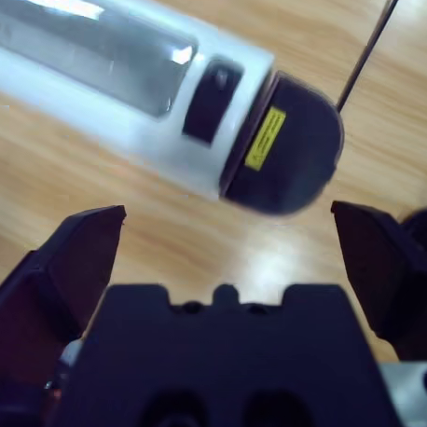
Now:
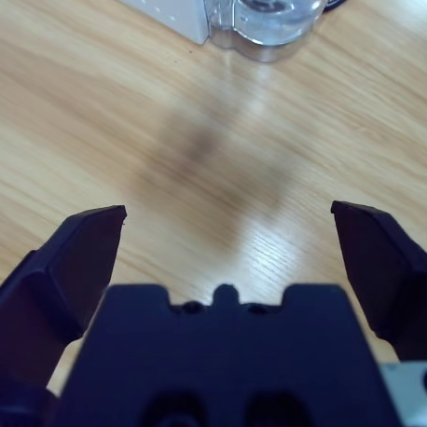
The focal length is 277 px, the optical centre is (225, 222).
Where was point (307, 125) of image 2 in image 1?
[285, 238]
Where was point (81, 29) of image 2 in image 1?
[153, 194]
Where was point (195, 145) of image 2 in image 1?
[223, 254]
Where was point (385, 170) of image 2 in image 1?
[333, 260]
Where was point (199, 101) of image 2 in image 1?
[223, 229]
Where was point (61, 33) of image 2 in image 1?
[141, 196]
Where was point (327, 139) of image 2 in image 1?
[298, 245]
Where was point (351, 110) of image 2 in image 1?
[310, 228]
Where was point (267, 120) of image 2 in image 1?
[262, 237]
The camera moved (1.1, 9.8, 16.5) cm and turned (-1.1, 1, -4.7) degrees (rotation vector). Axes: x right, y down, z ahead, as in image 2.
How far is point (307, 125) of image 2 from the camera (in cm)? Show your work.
Same point in image 1: (285, 238)
Lens distortion: small
Without the rotation = (285, 238) rotated by (1.1, -1, 4.7) degrees = (279, 237)
Shift in y = 237 - 125 = 112 px
Pixels from centre = 237 - 222 = 15 px
Depth = (focal length * move down - pixels from centre * move ahead) / shift = (277 * 9.8 - 15 * 16.5) / 112 = (2714.6 - 247.5) / 112 = 2467.1 / 112 = 22.0 cm
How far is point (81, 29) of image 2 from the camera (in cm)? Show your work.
Same point in image 1: (153, 194)
Lens distortion: small
Without the rotation = (153, 194) rotated by (1.1, -1, 4.7) degrees = (150, 182)
Shift in y = 182 - 29 = 153 px
Pixels from centre = 182 - 222 = -40 px
Depth = (focal length * move down - pixels from centre * move ahead) / shift = (277 * 9.8 - (-40) * 16.5) / 153 = (2714.6 - (-660)) / 153 = 3374.6 / 153 = 22.1 cm
